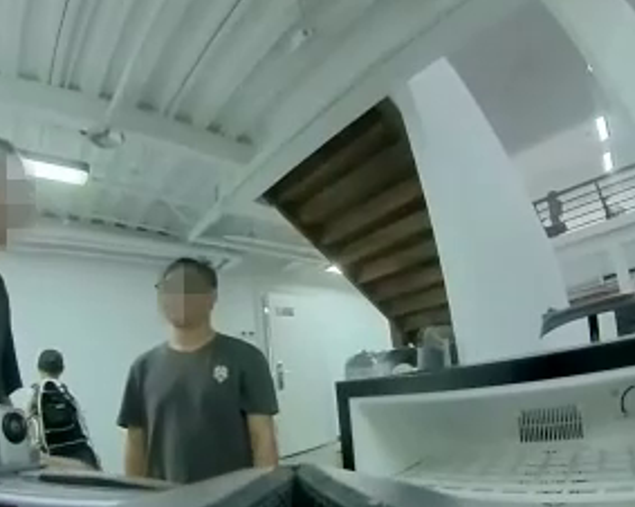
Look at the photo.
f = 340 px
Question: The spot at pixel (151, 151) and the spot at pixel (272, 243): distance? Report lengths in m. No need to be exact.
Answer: 1.6

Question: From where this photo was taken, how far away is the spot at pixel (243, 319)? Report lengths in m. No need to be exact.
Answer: 3.9

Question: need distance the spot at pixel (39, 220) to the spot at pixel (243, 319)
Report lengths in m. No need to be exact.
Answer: 2.4

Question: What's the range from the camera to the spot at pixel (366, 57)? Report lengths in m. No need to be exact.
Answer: 1.7

